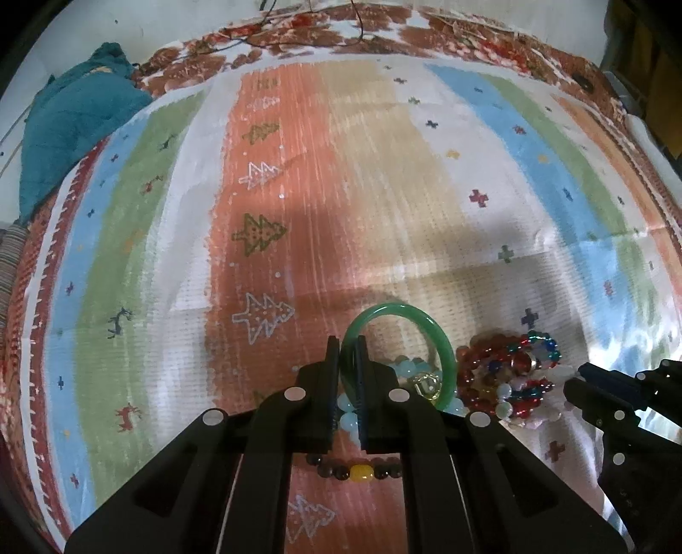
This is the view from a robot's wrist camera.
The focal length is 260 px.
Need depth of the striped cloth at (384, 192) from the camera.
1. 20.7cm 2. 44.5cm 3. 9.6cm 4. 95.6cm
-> 1
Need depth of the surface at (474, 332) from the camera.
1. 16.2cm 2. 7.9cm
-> 1
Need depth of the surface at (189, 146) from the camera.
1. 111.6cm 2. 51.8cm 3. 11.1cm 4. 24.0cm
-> 4
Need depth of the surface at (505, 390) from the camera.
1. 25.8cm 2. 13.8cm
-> 2
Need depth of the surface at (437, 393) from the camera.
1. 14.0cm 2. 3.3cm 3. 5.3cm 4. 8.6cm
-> 1
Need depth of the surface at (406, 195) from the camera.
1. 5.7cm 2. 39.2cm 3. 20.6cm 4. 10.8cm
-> 3
